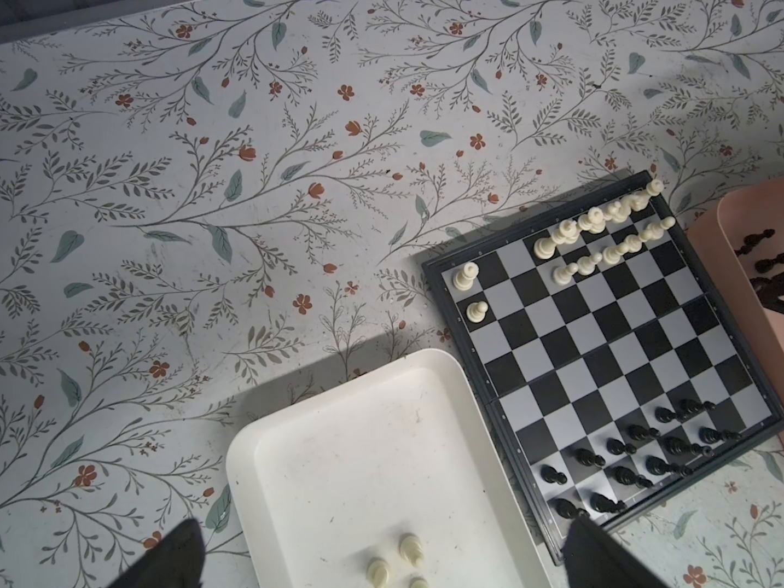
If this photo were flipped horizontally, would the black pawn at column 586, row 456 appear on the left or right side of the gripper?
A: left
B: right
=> A: left
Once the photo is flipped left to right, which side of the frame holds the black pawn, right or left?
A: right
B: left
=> B: left
